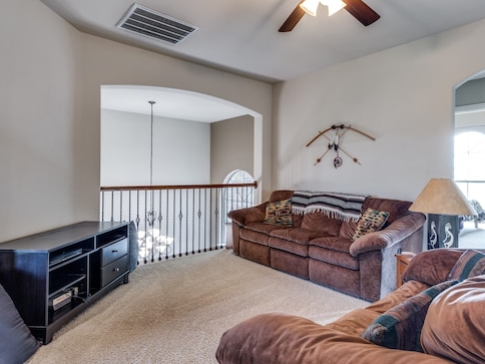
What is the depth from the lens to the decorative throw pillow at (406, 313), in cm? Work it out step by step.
Opposite edges: (362, 336), (461, 280)
Physical size across the line of sight ≈ 36.7 cm
Apparent size = √((461 − 362)² + (336 − 280)²) = 114 px
Focal length ≈ 280 px
Distance from the camera = focal length × physical size ÷ apparent size = 280 × 36.7 ÷ 114 = 90.1 cm
